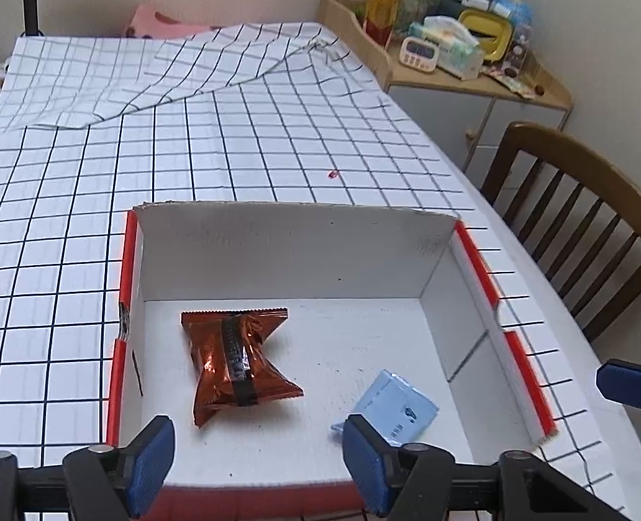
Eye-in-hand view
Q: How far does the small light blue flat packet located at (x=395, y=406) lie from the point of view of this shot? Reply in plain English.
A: Close to 0.362 meters.
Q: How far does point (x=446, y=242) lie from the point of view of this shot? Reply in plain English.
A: Close to 0.423 meters.
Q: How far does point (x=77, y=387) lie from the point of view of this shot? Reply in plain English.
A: Close to 0.327 meters.
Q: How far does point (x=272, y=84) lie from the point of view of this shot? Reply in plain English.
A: Close to 0.777 meters.
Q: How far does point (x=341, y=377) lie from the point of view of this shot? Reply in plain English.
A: Close to 0.390 meters.
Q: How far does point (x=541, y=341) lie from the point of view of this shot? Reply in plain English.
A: Close to 0.477 meters.
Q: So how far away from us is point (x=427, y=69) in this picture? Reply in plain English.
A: It's about 0.908 meters away.
